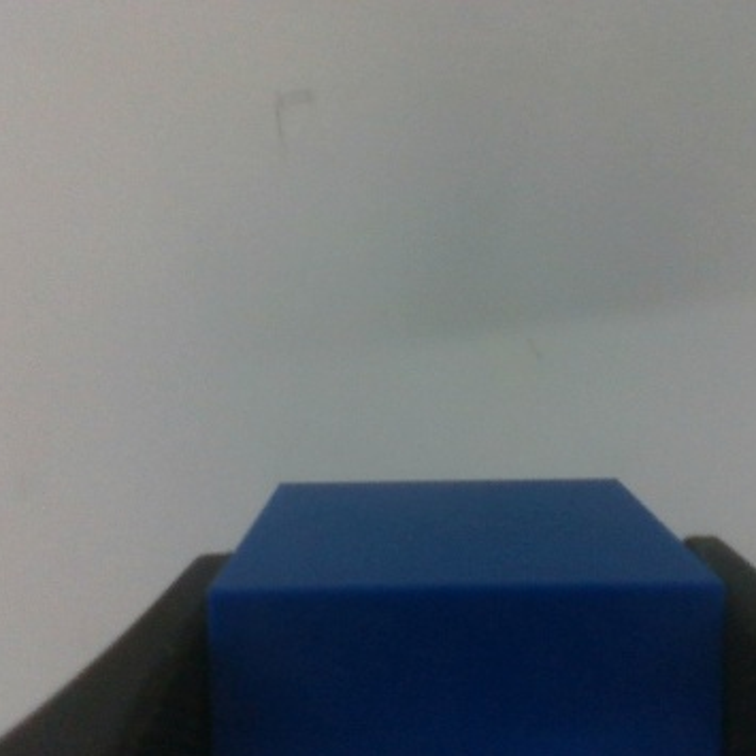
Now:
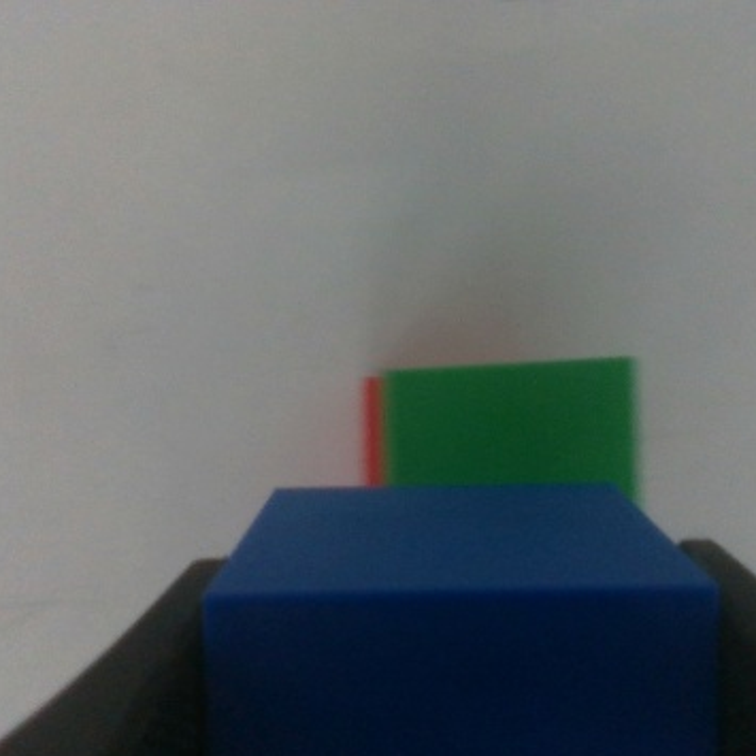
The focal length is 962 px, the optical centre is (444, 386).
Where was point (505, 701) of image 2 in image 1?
moved
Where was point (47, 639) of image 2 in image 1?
out of view
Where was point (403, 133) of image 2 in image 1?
out of view
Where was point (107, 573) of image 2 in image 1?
out of view
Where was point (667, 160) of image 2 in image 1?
out of view
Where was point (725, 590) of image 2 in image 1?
on the gripper
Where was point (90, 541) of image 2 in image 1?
out of view
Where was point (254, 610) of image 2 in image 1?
on the gripper
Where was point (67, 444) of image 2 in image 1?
out of view
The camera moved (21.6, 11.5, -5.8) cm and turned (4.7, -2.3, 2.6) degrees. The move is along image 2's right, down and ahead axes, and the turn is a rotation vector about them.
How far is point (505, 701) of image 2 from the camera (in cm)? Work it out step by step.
Match in image 1: it moved, so can't triangulate
Depth ≈ 10.3 cm
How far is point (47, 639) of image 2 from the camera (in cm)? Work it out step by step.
Match in image 1: out of view, so can't triangulate
Depth ≈ 27.7 cm
